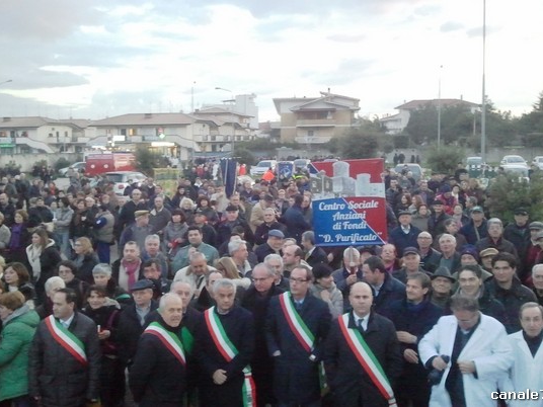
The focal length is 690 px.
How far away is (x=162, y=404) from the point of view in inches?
215

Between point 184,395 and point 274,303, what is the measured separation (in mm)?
1110

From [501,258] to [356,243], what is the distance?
180 cm

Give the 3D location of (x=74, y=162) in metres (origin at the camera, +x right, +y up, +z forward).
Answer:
(-16.43, 3.42, 57.81)

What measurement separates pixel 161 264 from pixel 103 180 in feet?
60.5

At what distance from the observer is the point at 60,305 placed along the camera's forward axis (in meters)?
5.74

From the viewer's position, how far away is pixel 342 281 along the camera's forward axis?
7798 millimetres

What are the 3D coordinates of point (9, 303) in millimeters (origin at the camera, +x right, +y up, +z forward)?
(-2319, -884, 6135)

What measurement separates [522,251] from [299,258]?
4.07 metres

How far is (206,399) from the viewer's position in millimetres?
5872

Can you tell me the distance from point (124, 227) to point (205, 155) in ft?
167

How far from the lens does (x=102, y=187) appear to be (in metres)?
20.4

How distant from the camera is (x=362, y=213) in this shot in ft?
26.4

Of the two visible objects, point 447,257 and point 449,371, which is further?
point 447,257

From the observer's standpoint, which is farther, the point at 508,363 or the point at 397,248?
the point at 397,248

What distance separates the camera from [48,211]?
45.4 feet

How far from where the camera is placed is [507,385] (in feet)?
16.7

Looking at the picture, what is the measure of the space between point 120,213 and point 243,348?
8860 millimetres

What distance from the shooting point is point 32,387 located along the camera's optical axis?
5731 millimetres

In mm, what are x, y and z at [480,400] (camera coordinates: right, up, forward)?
(1507, -1420, 5013)

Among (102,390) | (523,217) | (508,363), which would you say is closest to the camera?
(508,363)

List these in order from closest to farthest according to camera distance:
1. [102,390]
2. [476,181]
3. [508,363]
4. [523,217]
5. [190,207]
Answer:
[508,363] → [102,390] → [523,217] → [190,207] → [476,181]

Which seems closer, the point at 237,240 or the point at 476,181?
the point at 237,240
